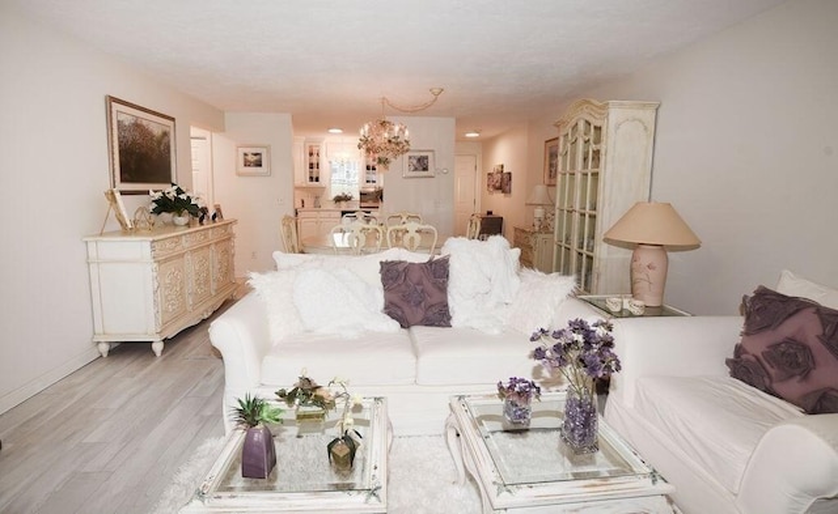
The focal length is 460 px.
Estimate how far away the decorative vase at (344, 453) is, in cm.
154.3
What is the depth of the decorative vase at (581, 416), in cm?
165.6
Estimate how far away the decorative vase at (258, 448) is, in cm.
150.3
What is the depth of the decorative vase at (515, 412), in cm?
179.3
